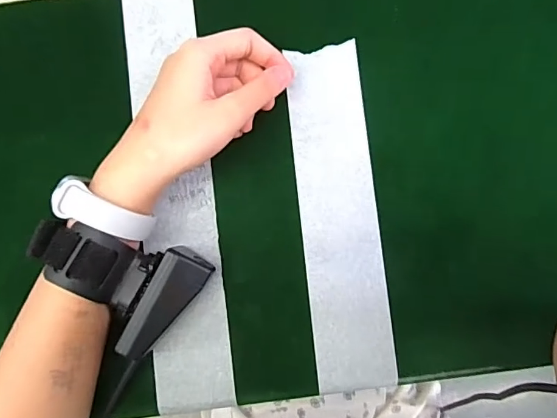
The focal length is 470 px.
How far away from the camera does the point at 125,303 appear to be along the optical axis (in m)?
0.28

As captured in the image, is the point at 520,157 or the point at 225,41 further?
the point at 520,157

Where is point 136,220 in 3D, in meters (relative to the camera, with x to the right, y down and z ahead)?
(-0.084, 0.007, 0.279)

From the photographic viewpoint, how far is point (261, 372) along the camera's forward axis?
0.31 m

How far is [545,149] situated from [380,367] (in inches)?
7.30

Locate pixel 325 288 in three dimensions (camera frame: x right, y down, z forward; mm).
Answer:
(31, 53, 314)

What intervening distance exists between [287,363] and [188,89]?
0.18 m

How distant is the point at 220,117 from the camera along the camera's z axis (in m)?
0.27

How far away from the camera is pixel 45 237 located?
261 mm

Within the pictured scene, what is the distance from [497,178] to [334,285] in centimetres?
13.2

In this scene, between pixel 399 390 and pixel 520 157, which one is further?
pixel 399 390

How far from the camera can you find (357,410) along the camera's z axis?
44.5 centimetres

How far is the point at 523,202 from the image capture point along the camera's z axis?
1.025 feet

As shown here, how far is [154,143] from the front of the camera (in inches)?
10.44

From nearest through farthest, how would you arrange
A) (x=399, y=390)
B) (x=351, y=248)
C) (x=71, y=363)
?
1. (x=71, y=363)
2. (x=351, y=248)
3. (x=399, y=390)

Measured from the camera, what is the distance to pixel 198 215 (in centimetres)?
32.5

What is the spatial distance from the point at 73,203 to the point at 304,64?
0.587 ft

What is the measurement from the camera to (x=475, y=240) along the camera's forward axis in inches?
12.16

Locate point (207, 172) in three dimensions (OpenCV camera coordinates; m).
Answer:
(-0.050, -0.026, 0.328)

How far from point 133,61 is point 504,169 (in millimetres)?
270

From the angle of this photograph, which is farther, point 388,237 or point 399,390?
point 399,390

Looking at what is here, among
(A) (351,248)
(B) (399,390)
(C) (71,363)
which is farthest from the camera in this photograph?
(B) (399,390)

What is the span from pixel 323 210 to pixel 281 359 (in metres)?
0.10
